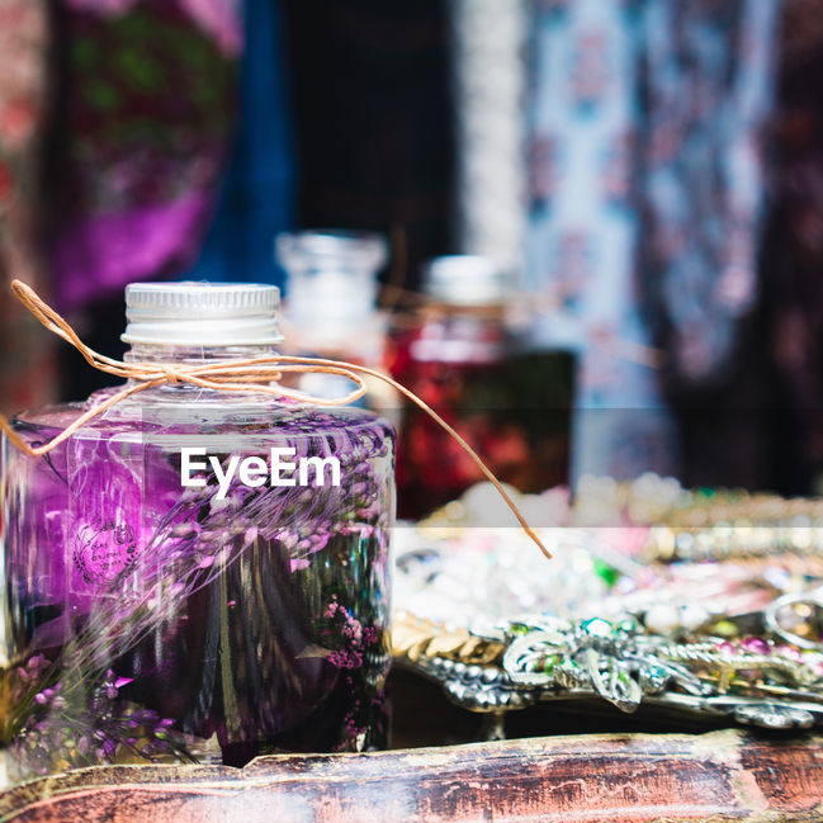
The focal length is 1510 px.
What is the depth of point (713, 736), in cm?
33.9
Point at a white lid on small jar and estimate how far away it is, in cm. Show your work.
Pixel: (203, 315)
Edges: (126, 313), (277, 315)
Span in the image = √((277 - 126)² + (315 - 313)²) = 151 px
Physical span ≈ 3.3 cm
Depth = focal length × physical span / span in the image = 1510 × 3.3 / 151 = 33.0 cm
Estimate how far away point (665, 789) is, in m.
0.326
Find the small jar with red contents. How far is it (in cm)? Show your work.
Pixel: (477, 391)
Edges: (460, 255), (493, 472)
Span in the image = √((493 - 460)² + (472 - 255)²) = 219 px
Physical span ≈ 7.4 cm
Depth = focal length × physical span / span in the image = 1510 × 7.4 / 219 = 51.0 cm
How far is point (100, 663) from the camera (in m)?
0.322
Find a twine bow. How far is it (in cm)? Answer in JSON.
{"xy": [216, 382], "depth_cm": 33.4}
